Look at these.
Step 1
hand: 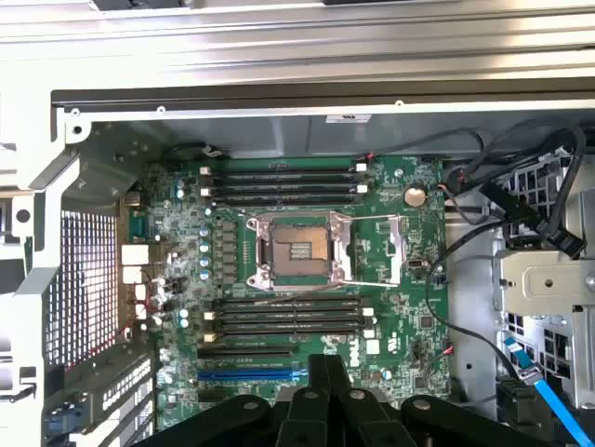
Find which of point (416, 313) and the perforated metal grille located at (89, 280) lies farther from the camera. Measured from the camera, the farther of point (416, 313) and the perforated metal grille located at (89, 280) is point (416, 313).
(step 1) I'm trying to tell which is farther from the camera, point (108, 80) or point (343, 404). Between point (108, 80) and point (343, 404), the greater distance from the camera belongs to point (108, 80).
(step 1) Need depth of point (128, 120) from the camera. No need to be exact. From where the picture was taken, point (128, 120) is about 21 centimetres away.
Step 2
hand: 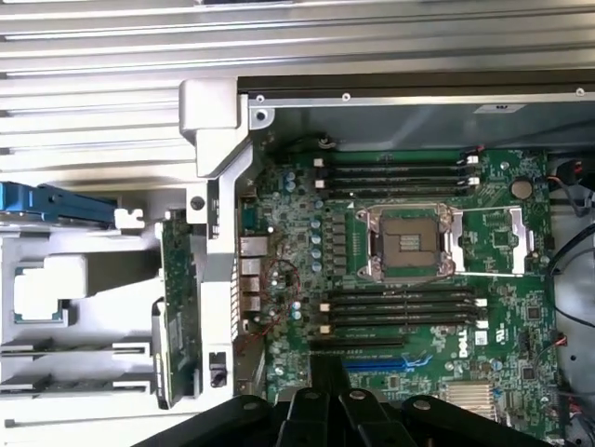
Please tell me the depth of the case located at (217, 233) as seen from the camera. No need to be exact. The camera is separated from the case located at (217, 233) by 23 centimetres.
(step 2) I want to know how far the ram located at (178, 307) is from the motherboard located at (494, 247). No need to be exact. Straight-line distance, the ram located at (178, 307) to the motherboard located at (494, 247): 30 centimetres.
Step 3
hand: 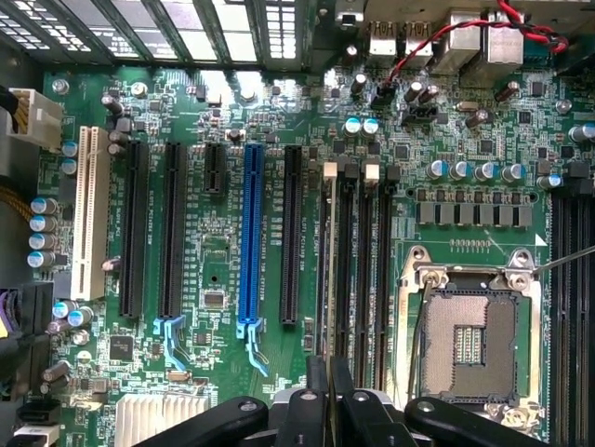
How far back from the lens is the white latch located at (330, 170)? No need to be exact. The white latch located at (330, 170) appears at a camera distance of 18 centimetres.
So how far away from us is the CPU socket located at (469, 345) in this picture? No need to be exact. The distance from the camera to the CPU socket located at (469, 345) comes out to 19 centimetres.
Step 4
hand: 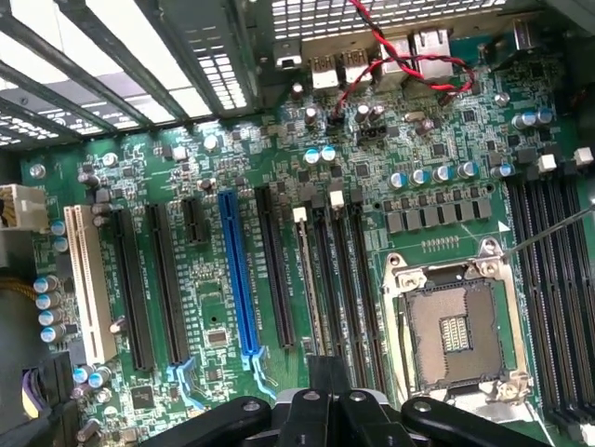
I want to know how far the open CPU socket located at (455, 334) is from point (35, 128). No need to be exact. The vector from the open CPU socket located at (455, 334) to point (35, 128) has a length of 25 centimetres.
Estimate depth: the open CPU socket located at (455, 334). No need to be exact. The open CPU socket located at (455, 334) is at a depth of 21 centimetres.
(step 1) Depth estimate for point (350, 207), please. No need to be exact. Point (350, 207) lies at roughly 36 centimetres from the camera.
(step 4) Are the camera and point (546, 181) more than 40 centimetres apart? no
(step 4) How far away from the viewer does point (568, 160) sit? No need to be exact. Point (568, 160) lies at roughly 19 centimetres from the camera.
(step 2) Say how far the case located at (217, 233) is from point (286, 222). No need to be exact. The segment joining the case located at (217, 233) and point (286, 222) has a length of 14 centimetres.
